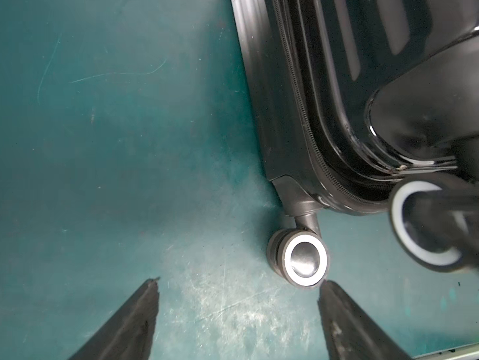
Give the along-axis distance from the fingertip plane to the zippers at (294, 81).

About 140 mm

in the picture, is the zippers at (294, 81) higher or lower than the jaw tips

Higher

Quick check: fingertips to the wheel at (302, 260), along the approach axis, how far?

About 96 mm

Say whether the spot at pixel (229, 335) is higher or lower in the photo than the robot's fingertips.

Lower

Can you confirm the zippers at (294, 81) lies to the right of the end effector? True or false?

True

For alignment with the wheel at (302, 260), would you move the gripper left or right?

Right

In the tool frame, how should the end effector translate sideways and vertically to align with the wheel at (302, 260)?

Right by 61 mm / down by 83 mm

